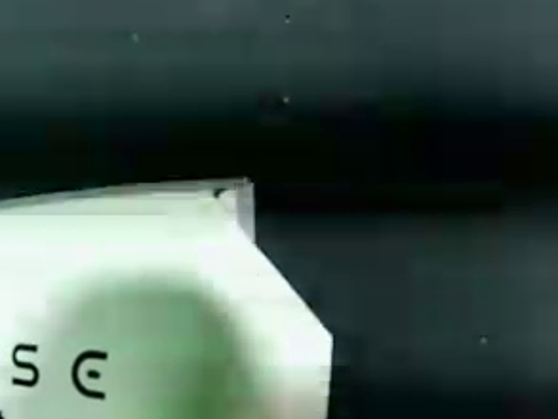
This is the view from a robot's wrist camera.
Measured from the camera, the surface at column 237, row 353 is 11 cm away.
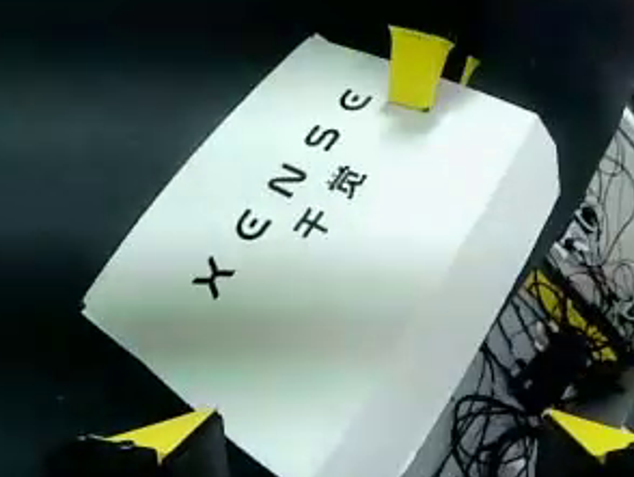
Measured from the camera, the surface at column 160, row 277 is 19 cm away.
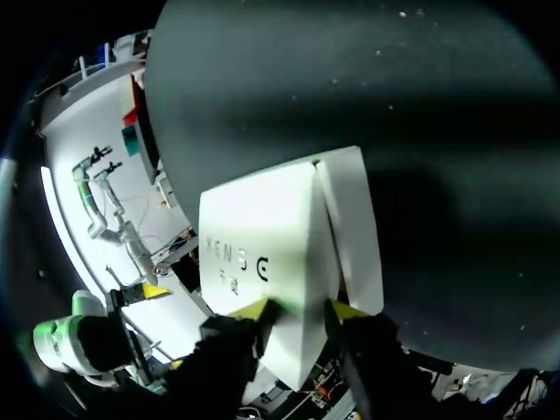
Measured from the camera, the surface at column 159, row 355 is 210 cm away.
